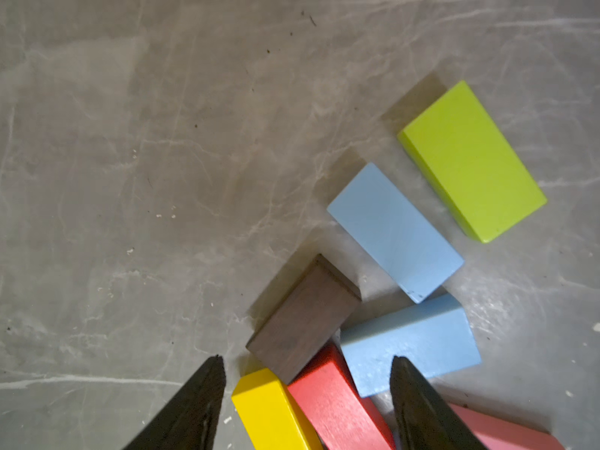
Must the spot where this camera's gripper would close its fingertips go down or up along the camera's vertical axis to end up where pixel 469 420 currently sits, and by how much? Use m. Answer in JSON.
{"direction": "down", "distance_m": 0.041}

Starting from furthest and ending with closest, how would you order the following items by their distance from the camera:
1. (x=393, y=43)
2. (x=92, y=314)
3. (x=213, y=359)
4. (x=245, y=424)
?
(x=92, y=314)
(x=245, y=424)
(x=393, y=43)
(x=213, y=359)

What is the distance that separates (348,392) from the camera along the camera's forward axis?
0.429 feet

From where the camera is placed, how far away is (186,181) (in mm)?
144

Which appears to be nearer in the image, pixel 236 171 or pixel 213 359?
pixel 213 359

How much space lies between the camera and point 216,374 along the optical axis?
9.0cm

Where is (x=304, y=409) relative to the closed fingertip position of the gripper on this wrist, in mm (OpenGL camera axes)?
(1, -41, -40)

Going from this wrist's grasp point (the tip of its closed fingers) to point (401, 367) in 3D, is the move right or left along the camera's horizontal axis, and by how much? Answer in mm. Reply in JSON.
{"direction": "right", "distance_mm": 33}

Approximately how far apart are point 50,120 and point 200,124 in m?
0.095

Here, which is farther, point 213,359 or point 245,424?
point 245,424

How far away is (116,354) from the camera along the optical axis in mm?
166

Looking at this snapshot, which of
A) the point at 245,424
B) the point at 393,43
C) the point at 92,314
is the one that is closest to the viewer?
the point at 393,43

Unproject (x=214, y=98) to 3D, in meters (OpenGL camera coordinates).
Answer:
(-0.046, 0.063, -0.137)

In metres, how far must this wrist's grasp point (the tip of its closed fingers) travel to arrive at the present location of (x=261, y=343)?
0.046

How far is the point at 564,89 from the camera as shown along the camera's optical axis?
11.4cm

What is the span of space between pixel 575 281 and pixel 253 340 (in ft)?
0.534

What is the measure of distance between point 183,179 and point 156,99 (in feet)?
0.142

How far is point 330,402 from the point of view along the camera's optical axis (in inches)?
5.23

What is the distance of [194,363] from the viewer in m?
0.159

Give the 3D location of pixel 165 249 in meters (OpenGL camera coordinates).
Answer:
(-0.080, -0.014, -0.151)

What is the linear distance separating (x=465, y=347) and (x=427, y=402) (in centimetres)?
6.5

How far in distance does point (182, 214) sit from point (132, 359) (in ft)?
0.323

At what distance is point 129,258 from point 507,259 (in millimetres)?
209

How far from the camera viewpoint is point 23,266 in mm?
169

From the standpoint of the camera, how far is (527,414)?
0.132 meters

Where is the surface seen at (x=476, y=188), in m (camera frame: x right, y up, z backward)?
(0.078, 0.015, -0.111)

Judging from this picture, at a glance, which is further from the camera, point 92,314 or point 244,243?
point 92,314
